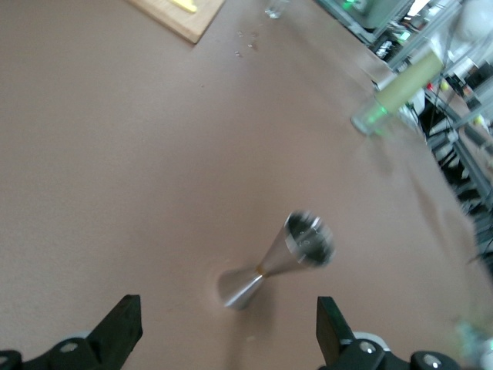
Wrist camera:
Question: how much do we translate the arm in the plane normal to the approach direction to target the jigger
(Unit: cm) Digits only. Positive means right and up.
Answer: 5.3, 1.0

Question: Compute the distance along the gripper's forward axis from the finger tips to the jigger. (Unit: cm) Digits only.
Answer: 7.5

